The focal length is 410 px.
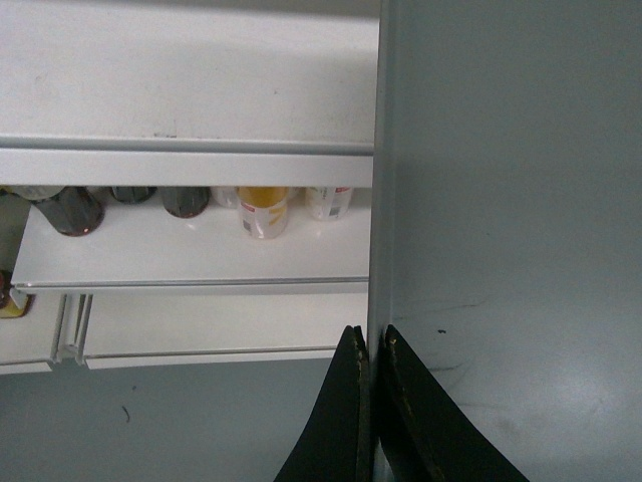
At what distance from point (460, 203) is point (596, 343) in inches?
2.15

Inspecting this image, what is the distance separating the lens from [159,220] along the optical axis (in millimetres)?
570

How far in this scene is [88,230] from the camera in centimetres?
54.8

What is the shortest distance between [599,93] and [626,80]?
12 mm

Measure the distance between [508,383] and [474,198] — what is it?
0.165 ft

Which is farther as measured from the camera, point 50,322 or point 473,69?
point 50,322

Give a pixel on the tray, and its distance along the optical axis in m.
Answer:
(502,201), 0.118 m

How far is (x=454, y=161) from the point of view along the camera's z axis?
11.7 centimetres

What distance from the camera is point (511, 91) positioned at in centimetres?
13.3

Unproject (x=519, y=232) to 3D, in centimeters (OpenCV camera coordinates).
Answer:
(5.4, -0.5, 11.6)

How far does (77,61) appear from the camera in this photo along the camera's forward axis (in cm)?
29.8

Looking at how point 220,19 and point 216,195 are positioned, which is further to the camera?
point 216,195

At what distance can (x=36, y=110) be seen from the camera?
0.272 meters

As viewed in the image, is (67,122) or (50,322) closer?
(67,122)

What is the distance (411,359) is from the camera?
8.3 centimetres

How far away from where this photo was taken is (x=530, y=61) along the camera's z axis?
0.136m

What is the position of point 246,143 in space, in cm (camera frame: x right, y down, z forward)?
(-6.0, -7.5, 28.6)

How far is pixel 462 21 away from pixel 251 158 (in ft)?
0.598
